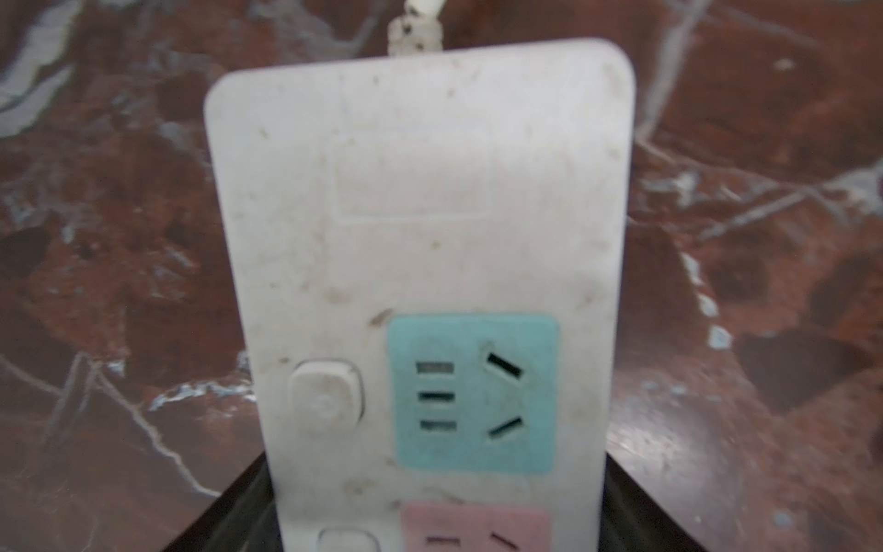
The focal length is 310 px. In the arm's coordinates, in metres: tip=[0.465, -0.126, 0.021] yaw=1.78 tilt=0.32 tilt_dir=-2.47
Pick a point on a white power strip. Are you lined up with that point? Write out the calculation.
White power strip: at (424, 182)
Going straight down, the gripper lands at: (442, 431)
Offset right in the image ≈ 0.002 m
Offset up in the image ≈ 0.072 m
Image right, in the arm's axes = (cos(yaw), sin(yaw)) = (cos(1.78), sin(1.78)) = (-0.208, 0.978)
Image up, in the arm's axes = (-sin(yaw), cos(yaw)) = (-0.978, -0.208)
Move = offset right × image right + offset up × image up = 0.002 × (-0.208, 0.978) + 0.072 × (-0.978, -0.208) = (-0.071, -0.013) m
New position = tip + move = (0.465, -0.126) + (-0.071, -0.013) = (0.394, -0.139) m
Length of the move = √((-0.071)² + (-0.013)²) = 0.072 m
Lined up (within 0.02 m)? 0.072 ≥ 0.02, so no
